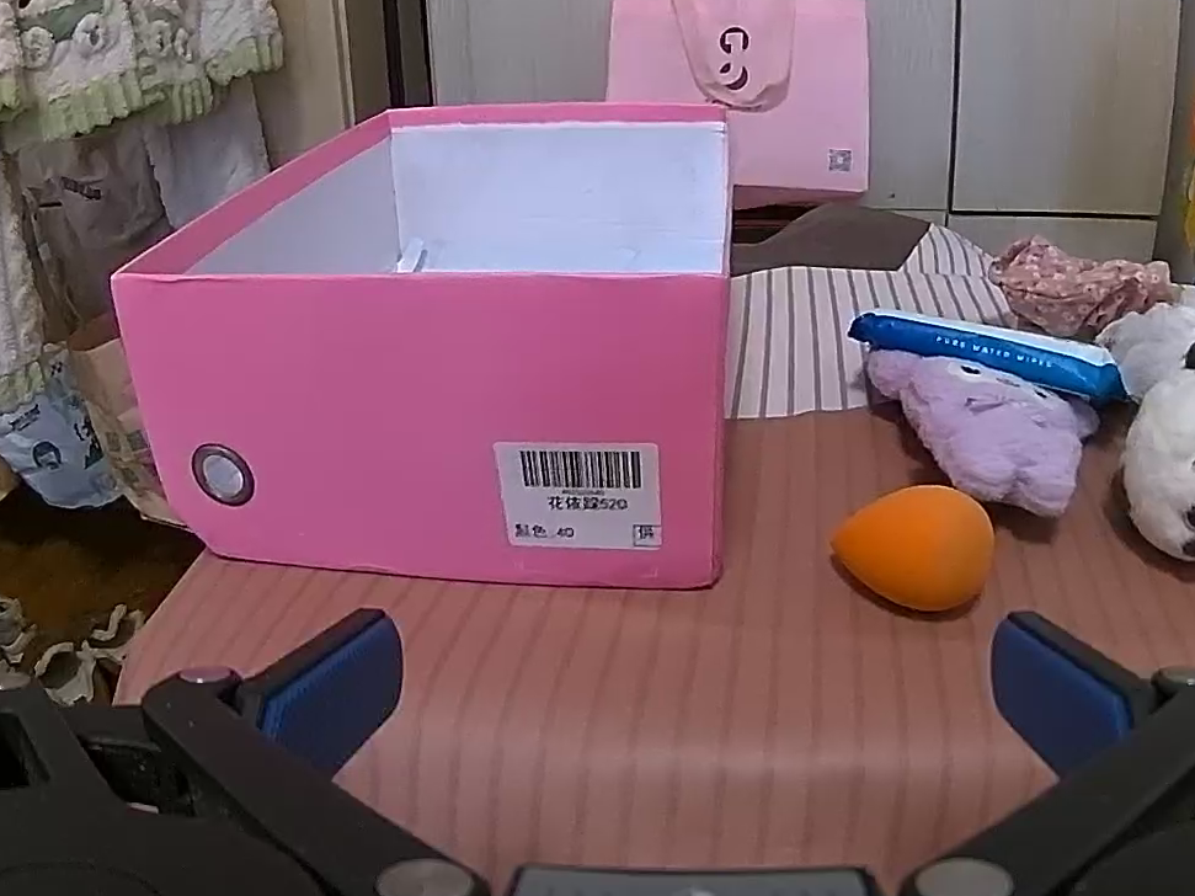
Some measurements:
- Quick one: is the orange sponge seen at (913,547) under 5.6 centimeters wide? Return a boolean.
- true
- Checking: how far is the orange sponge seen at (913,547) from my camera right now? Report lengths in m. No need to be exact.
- 0.27 meters
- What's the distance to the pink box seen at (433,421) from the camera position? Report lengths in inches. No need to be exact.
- 11 inches
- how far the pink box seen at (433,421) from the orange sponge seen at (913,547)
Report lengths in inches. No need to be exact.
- 6 inches
